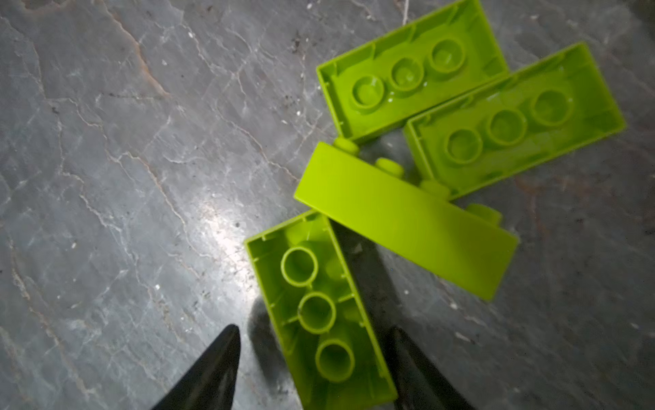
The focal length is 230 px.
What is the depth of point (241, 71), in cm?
11.1
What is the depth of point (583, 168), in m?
0.089
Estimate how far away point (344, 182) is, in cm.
7.1
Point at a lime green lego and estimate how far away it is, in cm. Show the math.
Pixel: (435, 58)
Opposite edges: (329, 110), (492, 33)
Size in pixels = sqrt((492 - 329)^2 + (110 - 33)^2) = 180 px
Physical size: about 6.4 cm
Distance = focal length * physical size / size in pixels = 230 * 6.4 / 180 = 8.2 cm
